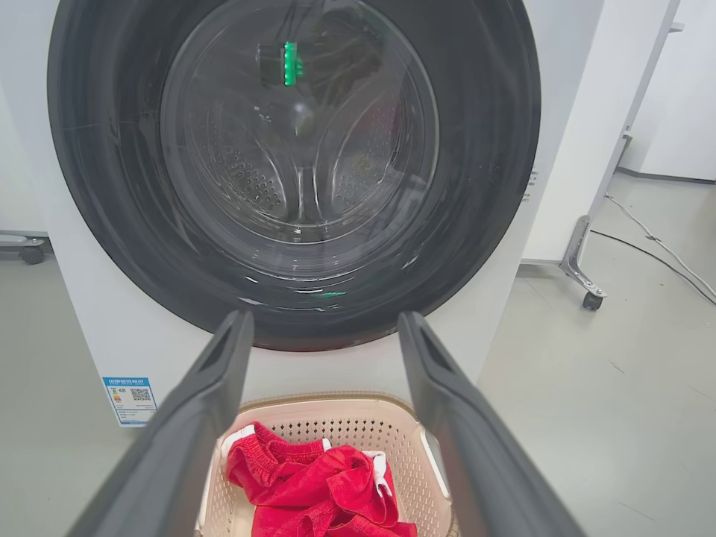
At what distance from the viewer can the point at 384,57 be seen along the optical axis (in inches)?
14.07

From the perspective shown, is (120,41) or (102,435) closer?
(120,41)

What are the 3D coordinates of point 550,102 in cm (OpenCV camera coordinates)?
(20.1, -17.3, 38.8)

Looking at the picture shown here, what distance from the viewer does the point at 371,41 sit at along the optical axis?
348 millimetres

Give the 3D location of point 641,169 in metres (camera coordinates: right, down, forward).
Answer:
(2.153, -0.749, 2.841)

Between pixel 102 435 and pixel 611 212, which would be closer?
pixel 102 435

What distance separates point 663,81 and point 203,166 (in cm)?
337.6

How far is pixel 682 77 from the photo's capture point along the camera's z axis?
252.3cm

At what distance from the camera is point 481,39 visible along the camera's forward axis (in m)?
0.328

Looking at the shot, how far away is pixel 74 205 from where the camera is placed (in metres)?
0.374

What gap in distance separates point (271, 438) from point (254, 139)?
14.90 inches

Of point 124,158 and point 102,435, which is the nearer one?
point 124,158

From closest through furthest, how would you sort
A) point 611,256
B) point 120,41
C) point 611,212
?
point 120,41 → point 611,256 → point 611,212

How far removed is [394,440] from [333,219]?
31.6 cm

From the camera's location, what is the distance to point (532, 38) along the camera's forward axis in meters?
0.313

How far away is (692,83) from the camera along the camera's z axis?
2.528 meters

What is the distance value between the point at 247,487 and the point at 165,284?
26.8 centimetres

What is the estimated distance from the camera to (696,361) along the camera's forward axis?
2.992 feet

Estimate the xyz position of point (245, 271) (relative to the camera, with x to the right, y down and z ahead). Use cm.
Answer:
(-13.7, 0.7, 43.6)

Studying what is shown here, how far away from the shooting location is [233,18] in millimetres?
323

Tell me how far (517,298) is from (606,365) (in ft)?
0.908

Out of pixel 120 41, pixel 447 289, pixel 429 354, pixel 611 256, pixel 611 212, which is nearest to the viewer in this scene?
pixel 429 354

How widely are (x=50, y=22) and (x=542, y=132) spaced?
0.493m
